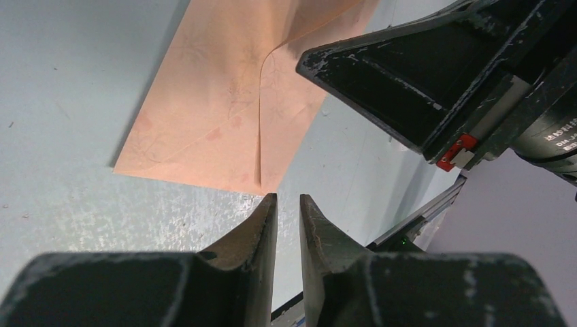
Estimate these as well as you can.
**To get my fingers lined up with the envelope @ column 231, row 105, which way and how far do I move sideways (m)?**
Just about 0.030 m left.

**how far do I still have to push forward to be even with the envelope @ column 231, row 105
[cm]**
Estimated 4.5 cm.

